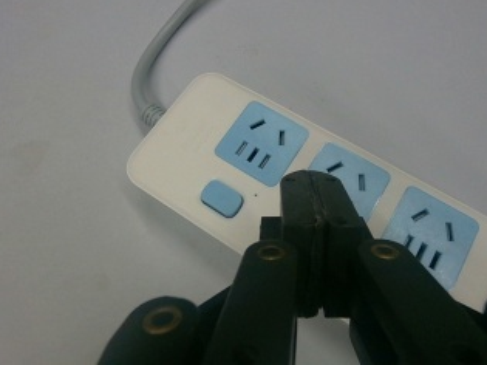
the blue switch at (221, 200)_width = 1 centimeter
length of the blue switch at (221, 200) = 2 centimeters
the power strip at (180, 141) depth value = 16 centimeters
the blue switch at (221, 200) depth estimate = 15 centimeters
